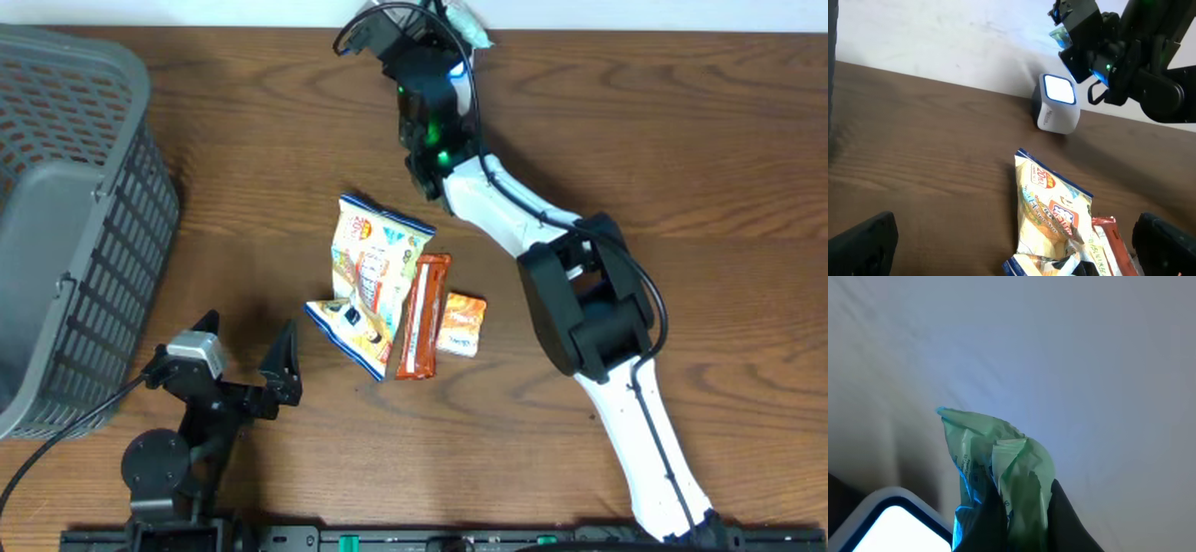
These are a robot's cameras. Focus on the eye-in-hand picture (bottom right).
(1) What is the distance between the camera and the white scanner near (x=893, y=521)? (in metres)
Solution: About 0.162 metres from the camera.
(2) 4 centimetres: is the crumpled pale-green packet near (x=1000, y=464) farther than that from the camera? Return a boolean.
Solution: True
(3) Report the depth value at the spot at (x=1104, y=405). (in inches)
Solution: 7.4 inches.
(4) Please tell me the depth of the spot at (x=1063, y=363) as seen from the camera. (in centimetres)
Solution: The spot at (x=1063, y=363) sits about 17.4 centimetres away.
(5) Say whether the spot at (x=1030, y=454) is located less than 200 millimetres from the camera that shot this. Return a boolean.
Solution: True
